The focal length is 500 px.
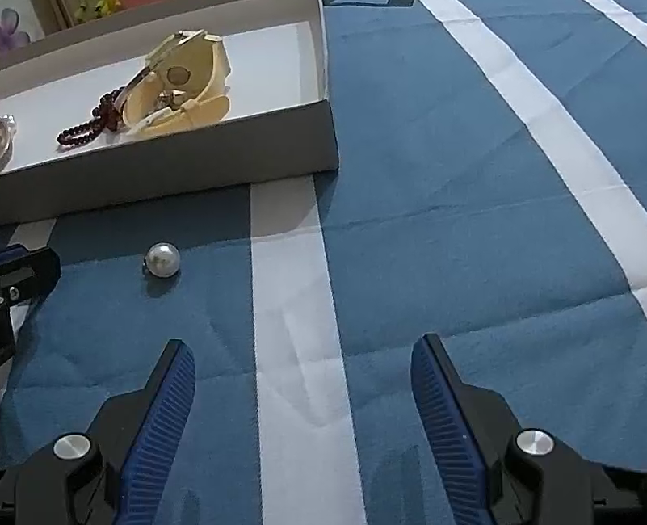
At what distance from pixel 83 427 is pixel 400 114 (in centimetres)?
19.7

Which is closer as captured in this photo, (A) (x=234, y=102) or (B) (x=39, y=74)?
(A) (x=234, y=102)

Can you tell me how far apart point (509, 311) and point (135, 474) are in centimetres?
12.3

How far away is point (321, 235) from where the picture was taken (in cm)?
19.1

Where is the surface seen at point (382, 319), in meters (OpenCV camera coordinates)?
(0.019, 0.019, 0.162)

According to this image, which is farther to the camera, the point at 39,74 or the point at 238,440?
the point at 39,74

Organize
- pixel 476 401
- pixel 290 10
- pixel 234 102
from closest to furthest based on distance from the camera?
pixel 476 401 → pixel 234 102 → pixel 290 10

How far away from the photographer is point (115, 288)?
19.0 cm

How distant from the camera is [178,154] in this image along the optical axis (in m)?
0.201

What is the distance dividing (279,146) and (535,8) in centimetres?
24.5

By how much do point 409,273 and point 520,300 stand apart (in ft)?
0.131

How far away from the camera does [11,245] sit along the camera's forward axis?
19.8cm

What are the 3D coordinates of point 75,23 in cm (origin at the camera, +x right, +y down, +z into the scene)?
(-115.0, -109.1, 191.4)

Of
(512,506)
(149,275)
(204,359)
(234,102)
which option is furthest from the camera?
(234,102)

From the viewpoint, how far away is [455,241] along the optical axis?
0.586 feet

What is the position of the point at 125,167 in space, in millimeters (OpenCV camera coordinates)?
(-86, -41, 203)

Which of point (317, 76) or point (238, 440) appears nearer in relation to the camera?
point (238, 440)

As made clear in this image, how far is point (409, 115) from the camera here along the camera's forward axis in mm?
234

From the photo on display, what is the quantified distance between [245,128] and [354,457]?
130 millimetres

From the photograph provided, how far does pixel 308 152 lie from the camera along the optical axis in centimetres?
20.4

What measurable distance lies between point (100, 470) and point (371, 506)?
7.6cm

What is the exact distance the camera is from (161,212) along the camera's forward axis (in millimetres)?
215

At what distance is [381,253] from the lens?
18.0cm
